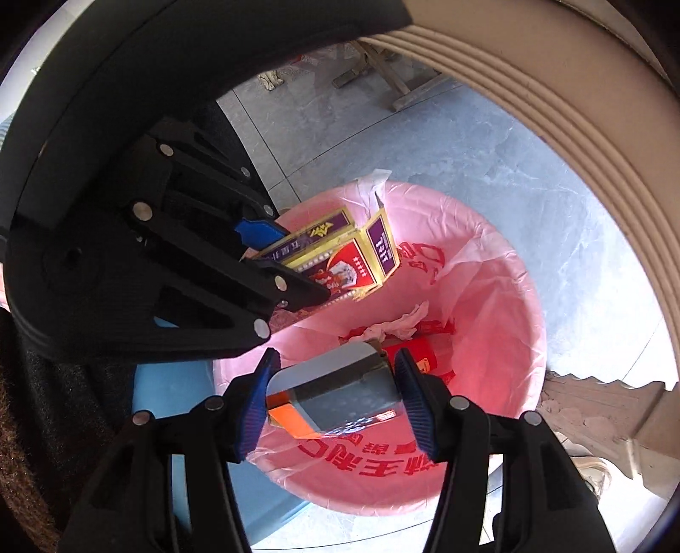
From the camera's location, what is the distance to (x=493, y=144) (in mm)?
439

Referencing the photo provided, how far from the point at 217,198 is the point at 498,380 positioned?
0.744 ft

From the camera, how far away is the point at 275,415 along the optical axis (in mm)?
96

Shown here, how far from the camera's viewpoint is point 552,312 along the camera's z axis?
0.342m

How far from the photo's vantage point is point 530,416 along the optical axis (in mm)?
61

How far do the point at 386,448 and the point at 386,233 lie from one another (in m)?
0.219

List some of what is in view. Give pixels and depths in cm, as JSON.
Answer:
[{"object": "dark box", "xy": [344, 394], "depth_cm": 9.6}]

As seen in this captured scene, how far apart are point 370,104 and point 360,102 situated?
36 millimetres

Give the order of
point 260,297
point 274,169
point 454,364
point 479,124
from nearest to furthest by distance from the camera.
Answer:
1. point 260,297
2. point 454,364
3. point 479,124
4. point 274,169

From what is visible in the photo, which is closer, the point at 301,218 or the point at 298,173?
the point at 301,218

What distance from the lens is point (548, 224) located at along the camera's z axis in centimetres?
37.1

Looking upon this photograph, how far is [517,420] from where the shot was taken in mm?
64

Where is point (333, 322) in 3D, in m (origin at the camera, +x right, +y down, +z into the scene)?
(-0.005, 0.049, 0.369)

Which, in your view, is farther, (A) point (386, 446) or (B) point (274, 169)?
(B) point (274, 169)

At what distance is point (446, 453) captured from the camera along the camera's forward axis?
0.061 metres

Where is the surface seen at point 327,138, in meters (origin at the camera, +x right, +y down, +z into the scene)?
(-0.022, -0.371, 0.575)

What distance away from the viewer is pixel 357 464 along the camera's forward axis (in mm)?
201

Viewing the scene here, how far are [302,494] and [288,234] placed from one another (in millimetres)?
185
